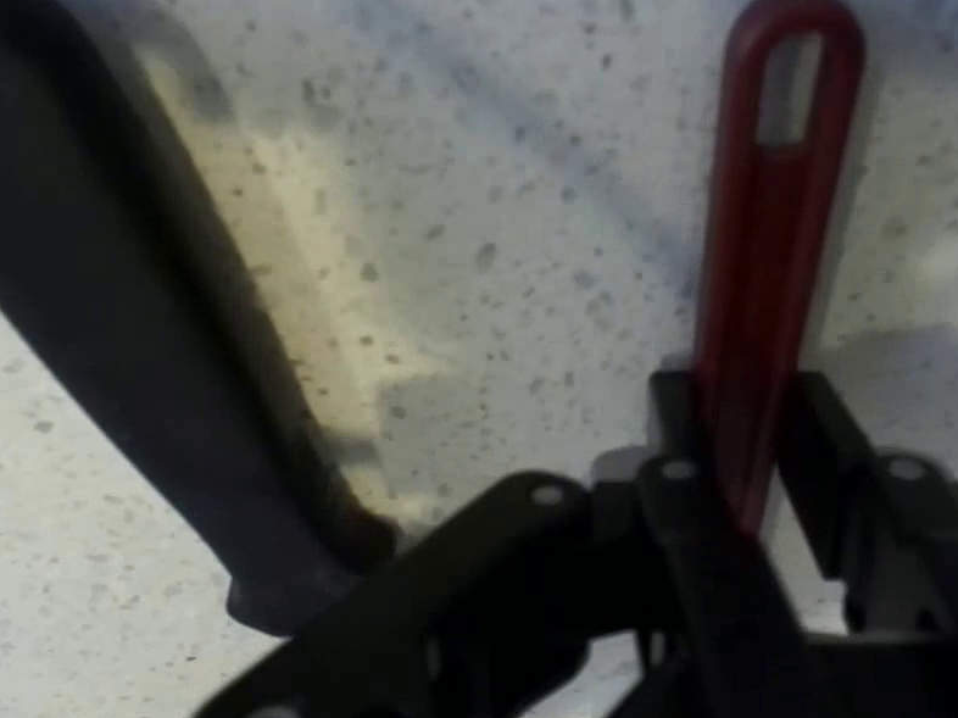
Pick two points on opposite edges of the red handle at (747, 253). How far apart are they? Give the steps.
Actual size ≈ 2.0 cm
Endpoints: (706, 244), (819, 269)
Apparent size = √((819 - 706)² + (269 - 244)²) = 116 px
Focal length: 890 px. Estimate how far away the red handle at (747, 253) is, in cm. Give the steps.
Depth = focal length · actual size / apparent size = 890 · 2.0 / 116 = 15.3 cm
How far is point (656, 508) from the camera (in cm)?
11.6
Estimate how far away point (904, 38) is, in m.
0.134
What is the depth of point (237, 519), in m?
0.155
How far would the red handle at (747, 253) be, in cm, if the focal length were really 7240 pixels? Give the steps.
Depth = focal length · actual size / apparent size = 7240 · 2.0 / 116 = 124.8 cm
